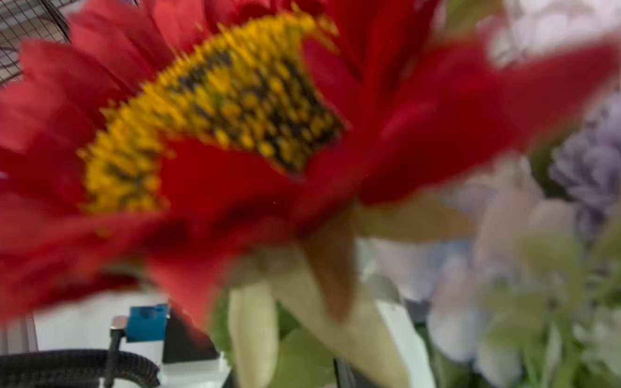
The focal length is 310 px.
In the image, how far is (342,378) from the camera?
7.6 cm

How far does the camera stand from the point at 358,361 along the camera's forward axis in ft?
0.212

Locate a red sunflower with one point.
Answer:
(239, 98)

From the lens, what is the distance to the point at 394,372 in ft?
0.216

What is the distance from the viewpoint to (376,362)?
6.5cm
